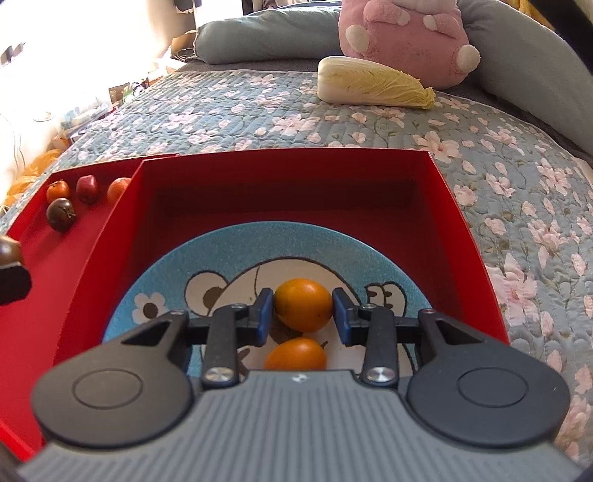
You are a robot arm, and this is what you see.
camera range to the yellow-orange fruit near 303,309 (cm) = 13.1
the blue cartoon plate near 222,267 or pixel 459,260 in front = pixel 459,260
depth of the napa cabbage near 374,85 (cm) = 37.7
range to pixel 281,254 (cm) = 18.8
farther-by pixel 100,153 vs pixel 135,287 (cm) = 20.1
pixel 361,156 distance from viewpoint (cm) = 19.7
